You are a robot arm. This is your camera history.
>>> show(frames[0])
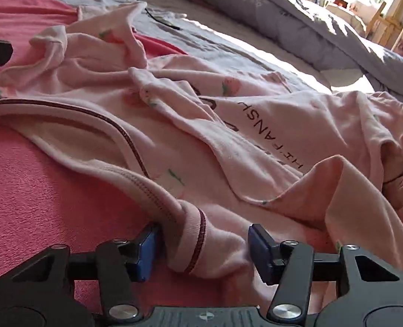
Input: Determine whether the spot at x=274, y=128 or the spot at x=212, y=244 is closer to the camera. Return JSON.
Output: {"result": "spot at x=212, y=244"}
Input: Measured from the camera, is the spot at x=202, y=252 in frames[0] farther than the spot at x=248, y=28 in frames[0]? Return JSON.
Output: {"result": false}
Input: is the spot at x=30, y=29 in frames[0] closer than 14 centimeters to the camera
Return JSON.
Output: {"result": false}
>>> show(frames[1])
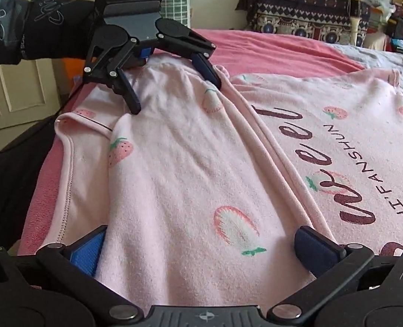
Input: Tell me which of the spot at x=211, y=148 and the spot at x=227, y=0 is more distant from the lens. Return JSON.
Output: {"result": "spot at x=227, y=0"}
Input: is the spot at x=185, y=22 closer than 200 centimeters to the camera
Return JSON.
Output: {"result": true}
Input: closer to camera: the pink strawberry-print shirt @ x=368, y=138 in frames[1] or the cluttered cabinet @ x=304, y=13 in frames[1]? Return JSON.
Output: {"result": "pink strawberry-print shirt"}
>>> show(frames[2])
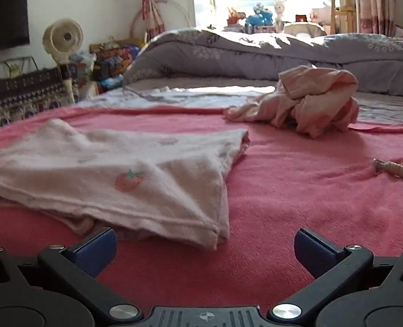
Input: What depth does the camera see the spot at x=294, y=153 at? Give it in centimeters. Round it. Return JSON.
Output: {"result_cm": 38}
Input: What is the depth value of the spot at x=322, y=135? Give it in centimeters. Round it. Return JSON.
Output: {"result_cm": 46}
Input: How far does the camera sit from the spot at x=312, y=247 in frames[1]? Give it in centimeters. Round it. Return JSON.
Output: {"result_cm": 11}
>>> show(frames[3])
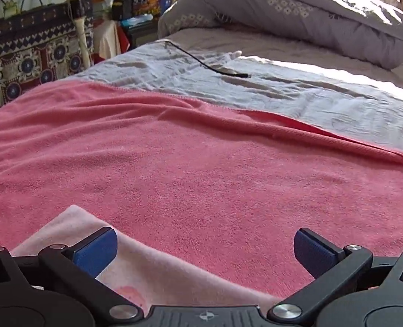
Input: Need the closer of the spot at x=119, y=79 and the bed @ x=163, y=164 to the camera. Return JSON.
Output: {"result": "bed @ x=163, y=164"}
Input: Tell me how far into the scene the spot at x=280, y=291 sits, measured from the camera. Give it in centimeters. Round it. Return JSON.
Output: {"result_cm": 16}
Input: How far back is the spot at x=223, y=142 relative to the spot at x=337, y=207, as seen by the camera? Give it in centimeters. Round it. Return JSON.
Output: {"result_cm": 8}
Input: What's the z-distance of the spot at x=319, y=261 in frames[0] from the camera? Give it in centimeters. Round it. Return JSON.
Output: {"result_cm": 8}
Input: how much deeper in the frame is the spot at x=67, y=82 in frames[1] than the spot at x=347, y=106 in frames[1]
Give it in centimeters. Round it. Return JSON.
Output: {"result_cm": 118}
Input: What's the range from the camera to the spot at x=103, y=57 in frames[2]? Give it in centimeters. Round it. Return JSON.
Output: {"result_cm": 215}
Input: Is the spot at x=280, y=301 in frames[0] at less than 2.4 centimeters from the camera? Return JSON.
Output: {"result": false}
